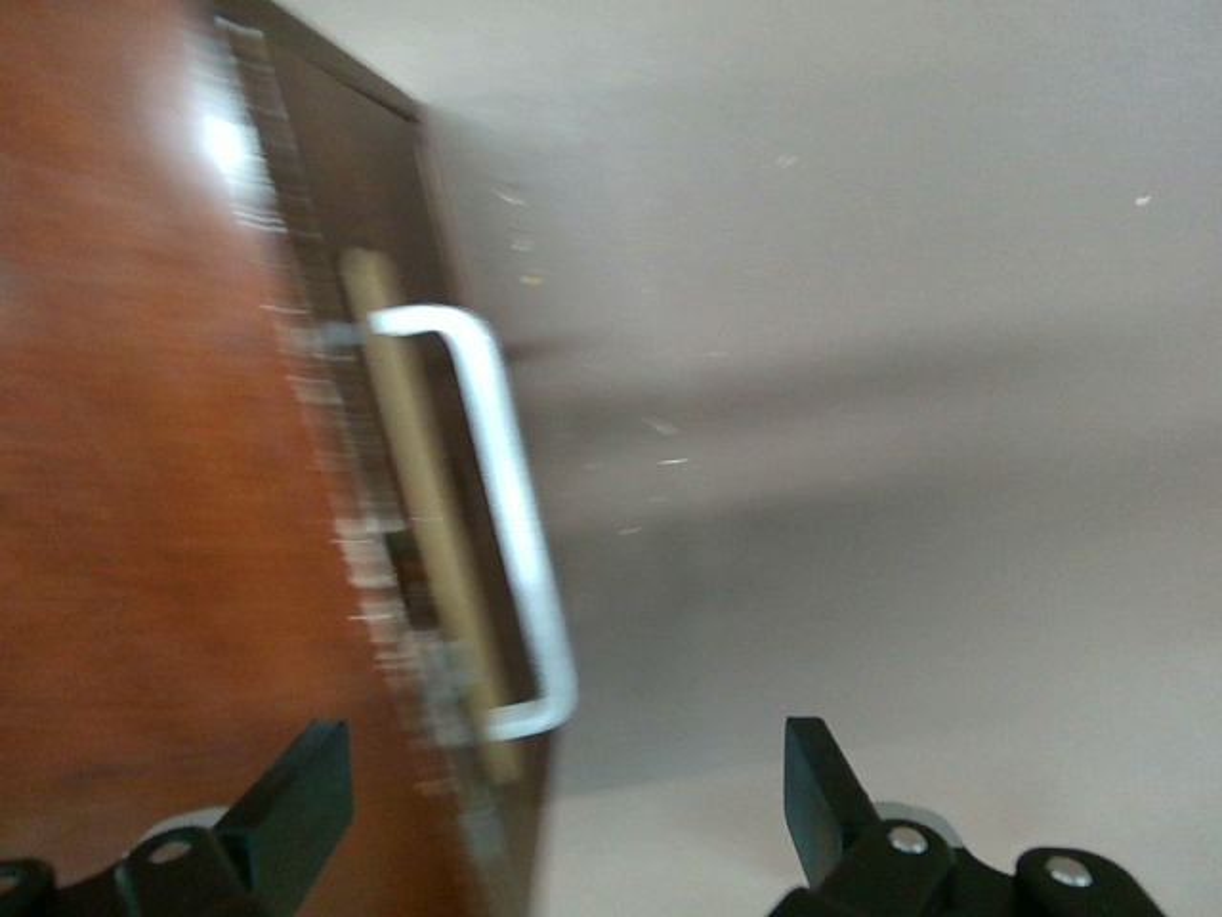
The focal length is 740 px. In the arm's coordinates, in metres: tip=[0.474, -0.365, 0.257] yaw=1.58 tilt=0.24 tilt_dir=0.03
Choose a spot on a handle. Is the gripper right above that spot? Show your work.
Handle: pixel (468, 335)
Spot straight below the gripper: (593, 424)
Offset right in the picture ≈ -0.035 m
Offset up in the picture ≈ 0.075 m
Picture right, in the arm's axes = (cos(yaw), sin(yaw)) = (cos(1.58), sin(1.58)) = (-0.009, 1.000)
Picture up, in the arm's axes = (-sin(yaw), cos(yaw)) = (-1.000, -0.009)
Move = offset right · picture right + offset up · picture up = -0.035 · (-0.009, 1.000) + 0.075 · (-1.000, -0.009) = (-0.075, -0.036) m
New position = tip + move = (0.474, -0.365) + (-0.075, -0.036) = (0.399, -0.401) m
Distance to move = √((-0.075)² + (-0.036)²) = 0.083 m
Lined up (within 0.02 m)? 0.083 ≥ 0.02, so no
